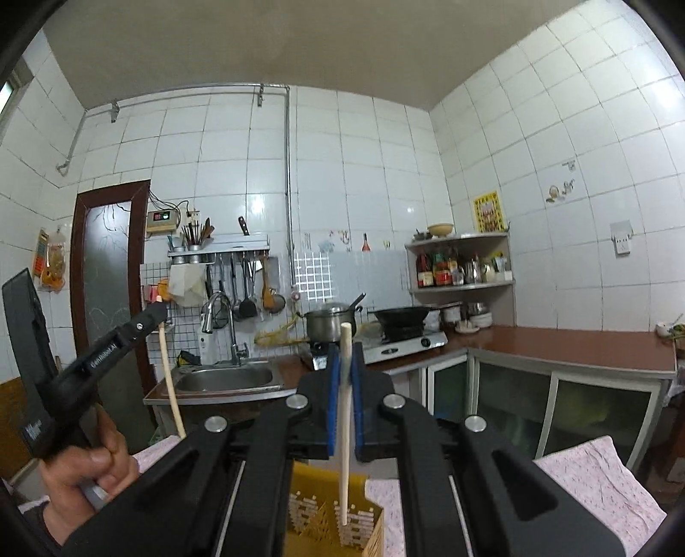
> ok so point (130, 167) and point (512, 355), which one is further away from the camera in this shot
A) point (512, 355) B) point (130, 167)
B
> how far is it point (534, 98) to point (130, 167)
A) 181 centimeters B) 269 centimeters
B
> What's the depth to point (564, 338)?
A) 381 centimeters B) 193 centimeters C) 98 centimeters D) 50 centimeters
C
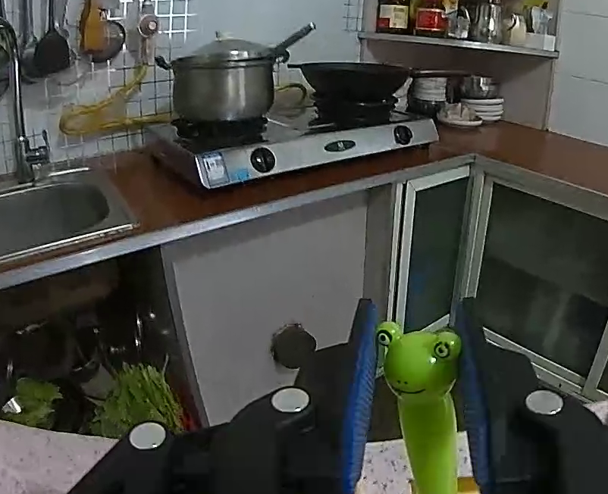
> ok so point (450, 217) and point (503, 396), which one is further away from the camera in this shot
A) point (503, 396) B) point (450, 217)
B
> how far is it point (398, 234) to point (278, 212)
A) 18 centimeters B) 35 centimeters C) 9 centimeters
B
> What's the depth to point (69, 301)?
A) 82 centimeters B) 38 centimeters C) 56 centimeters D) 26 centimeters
A
